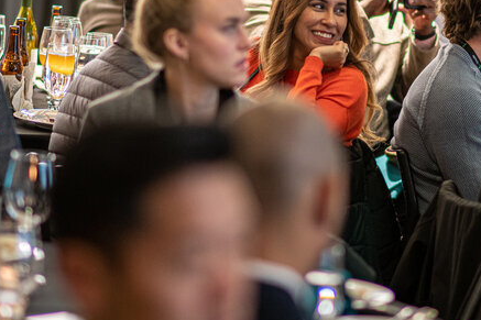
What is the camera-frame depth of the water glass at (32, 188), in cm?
363.0
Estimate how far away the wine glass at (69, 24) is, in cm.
695.5
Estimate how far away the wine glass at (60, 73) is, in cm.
691.7
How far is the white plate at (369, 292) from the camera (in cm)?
376.5
